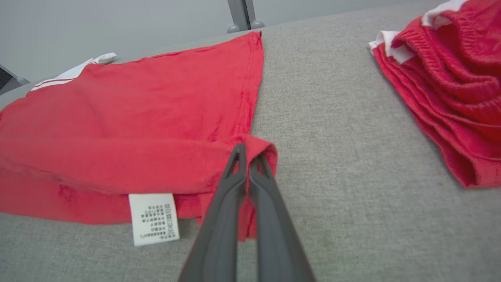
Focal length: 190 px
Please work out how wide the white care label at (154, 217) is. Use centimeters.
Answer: 2.5 centimeters
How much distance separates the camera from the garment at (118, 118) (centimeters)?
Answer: 19.8 centimeters
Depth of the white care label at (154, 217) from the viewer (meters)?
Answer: 0.112 meters
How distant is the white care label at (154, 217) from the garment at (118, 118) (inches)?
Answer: 5.4 inches
